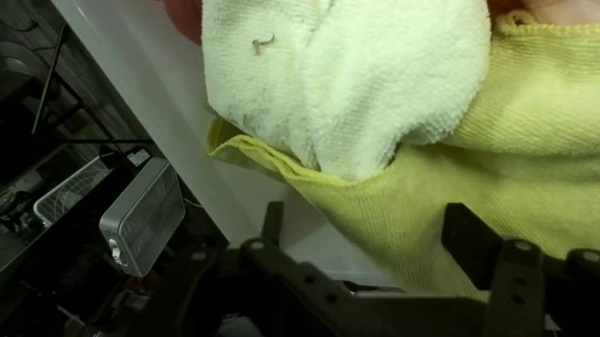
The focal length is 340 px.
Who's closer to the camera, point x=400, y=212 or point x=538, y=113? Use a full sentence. Of point x=400, y=212 and point x=538, y=113, the shallower in depth is point x=538, y=113.
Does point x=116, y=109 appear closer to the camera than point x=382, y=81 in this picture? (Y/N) N
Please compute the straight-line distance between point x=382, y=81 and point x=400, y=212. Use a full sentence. From point x=382, y=81 to point x=400, y=212 it is 56 mm.
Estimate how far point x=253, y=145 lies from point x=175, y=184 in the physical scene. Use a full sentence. Point x=175, y=184 and point x=253, y=145 are 1994 mm apart.
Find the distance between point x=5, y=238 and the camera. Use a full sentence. Point x=5, y=238 sits 4292 mm from the camera.
